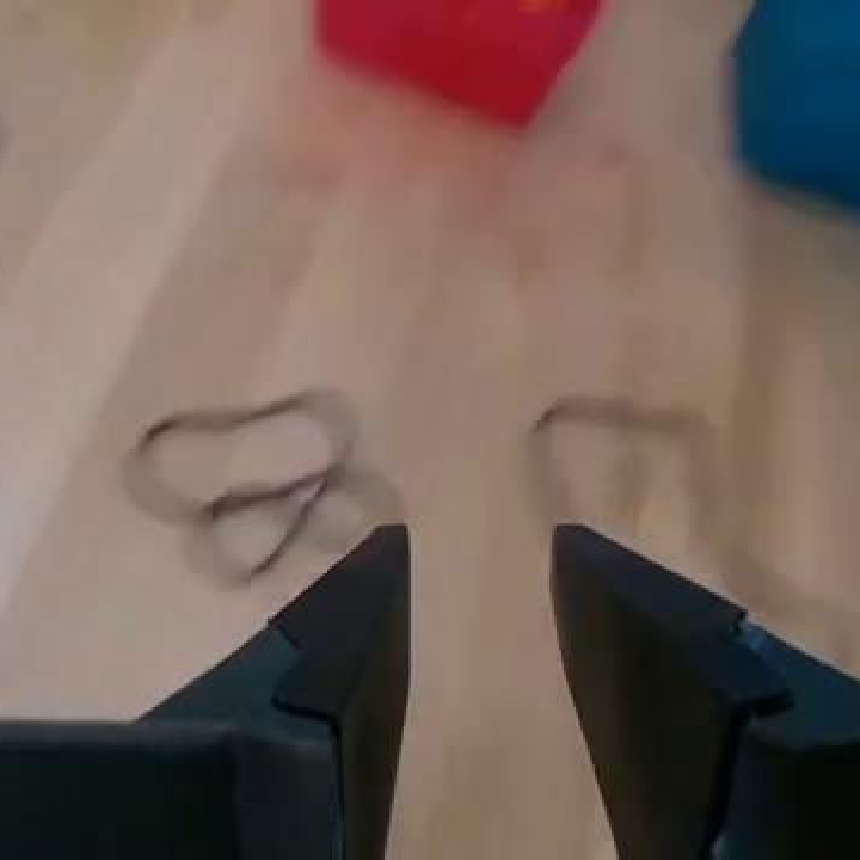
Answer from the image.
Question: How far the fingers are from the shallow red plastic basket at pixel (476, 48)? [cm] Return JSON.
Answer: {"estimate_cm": 28.9}

